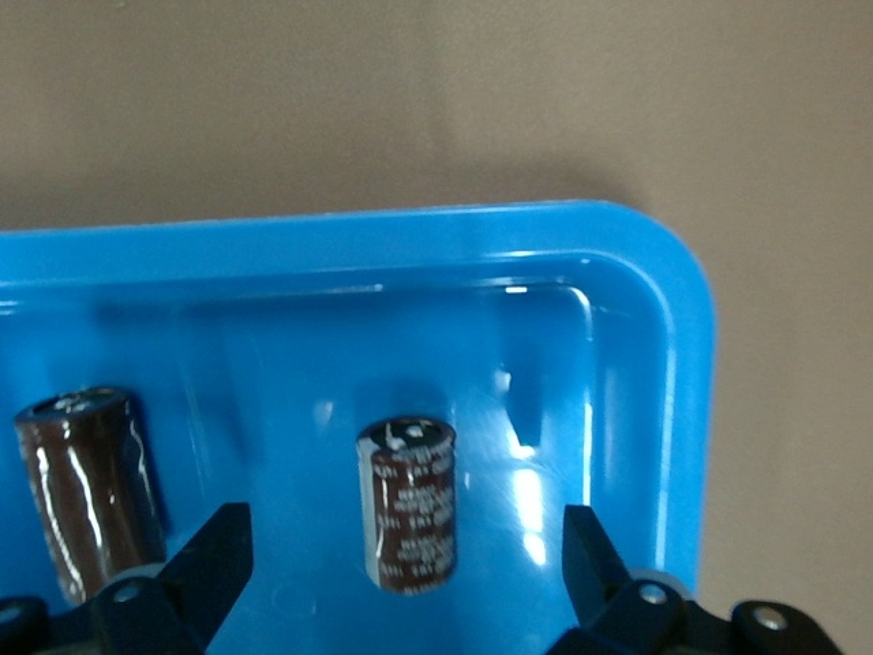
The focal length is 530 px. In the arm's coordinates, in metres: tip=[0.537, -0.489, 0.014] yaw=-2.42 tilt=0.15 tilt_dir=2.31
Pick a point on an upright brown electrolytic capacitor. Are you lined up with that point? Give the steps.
Upright brown electrolytic capacitor: pixel (409, 505)
Spot straight below the gripper: (407, 533)
Gap right in the picture ≈ 0.002 m
Gap up in the picture ≈ 0.016 m
Picture right, in the arm's axes = (cos(yaw), sin(yaw)) = (cos(-2.42), sin(-2.42)) = (-0.751, -0.661)
Picture up, in the arm's axes = (-sin(yaw), cos(yaw)) = (0.661, -0.751)
Move = gap right × picture right + gap up × picture up = 0.002 × (-0.751, -0.661) + 0.016 × (0.661, -0.751) = (0.009, -0.013) m
New position = tip + move = (0.537, -0.489) + (0.009, -0.013) = (0.546, -0.502) m
Length of the move = √(0.009² + (-0.013)²) = 0.016 m
Lined up (within 0.02 m)? 0.016 < 0.02, so yes
